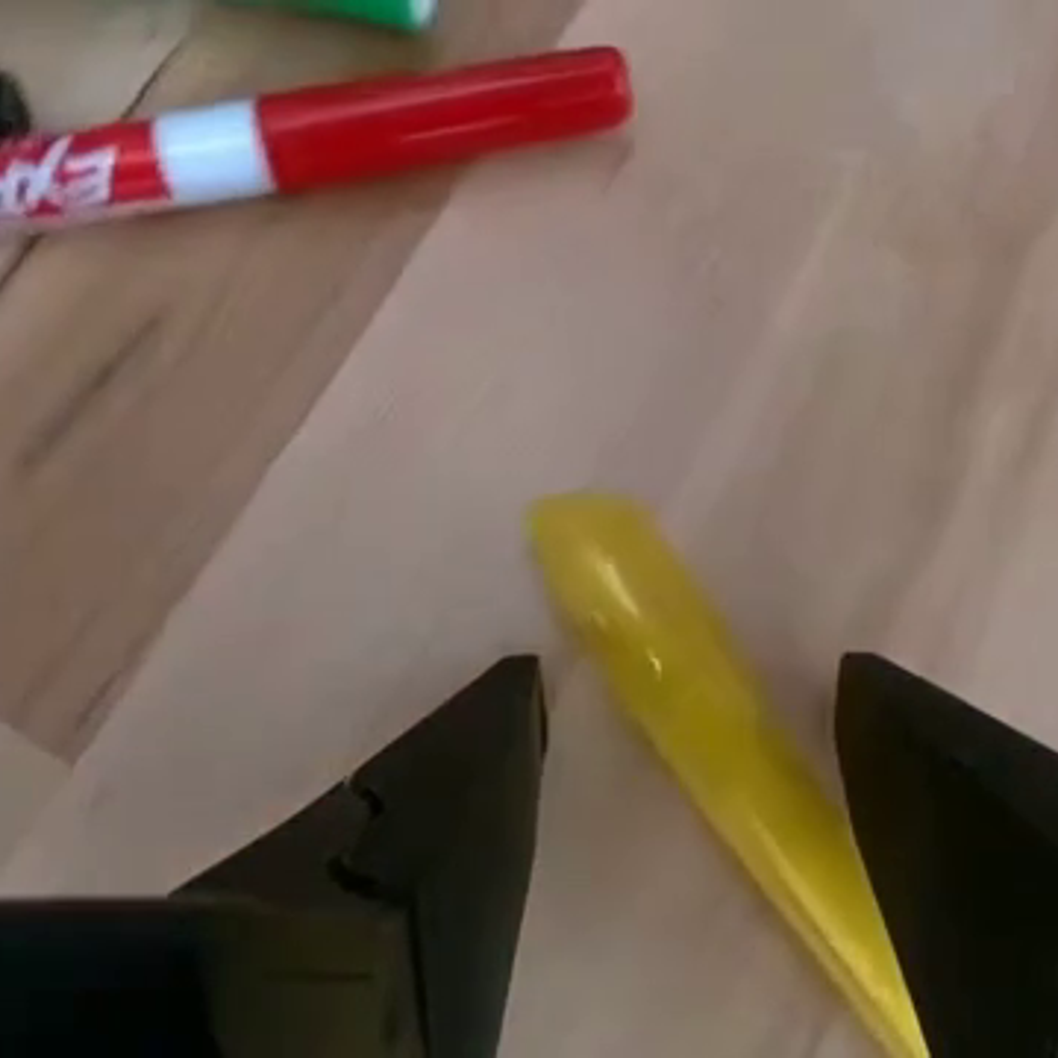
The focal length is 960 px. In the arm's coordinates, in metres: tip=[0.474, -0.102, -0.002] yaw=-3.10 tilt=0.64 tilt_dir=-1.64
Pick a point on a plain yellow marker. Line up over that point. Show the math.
Plain yellow marker: at (712, 733)
Going straight down, the gripper lands at: (701, 693)
Error right in the image ≈ 0.002 m
Error up in the image ≈ -0.005 m
Image right, in the arm's axes = (cos(yaw), sin(yaw)) = (cos(-3.10), sin(-3.10)) = (-0.999, -0.042)
Image up, in the arm's axes = (-sin(yaw), cos(yaw)) = (0.042, -0.999)
Move = error right * image right + error up * image up = 0.002 * (-0.999, -0.042) + (-0.005) * (0.042, -0.999) = (-0.002, 0.005) m
New position = tip + move = (0.474, -0.102) + (-0.002, 0.005) = (0.472, -0.097) m
Length of the move = sqrt((-0.002)^2 + 0.005^2) = 0.005 m
Lined up before moving (within 0.02 m)? 0.005 < 0.02, so yes
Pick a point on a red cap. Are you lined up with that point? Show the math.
Red cap: at (445, 119)
Going straight down, the gripper lands at: (701, 693)
Error right in the image ≈ -0.031 m
Error up in the image ≈ 0.068 m
Image right, in the arm's axes = (cos(yaw), sin(yaw)) = (cos(-3.10), sin(-3.10)) = (-0.999, -0.042)
Image up, in the arm's axes = (-sin(yaw), cos(yaw)) = (0.042, -0.999)
Move = error right * image right + error up * image up = -0.031 * (-0.999, -0.042) + 0.068 * (0.042, -0.999) = (0.034, -0.067) m
New position = tip + move = (0.474, -0.102) + (0.034, -0.067) = (0.508, -0.169) m
Length of the move = sqrt(0.034^2 + (-0.067)^2) = 0.075 m
Lined up (within 0.02 m)? 0.075 >= 0.02, so no
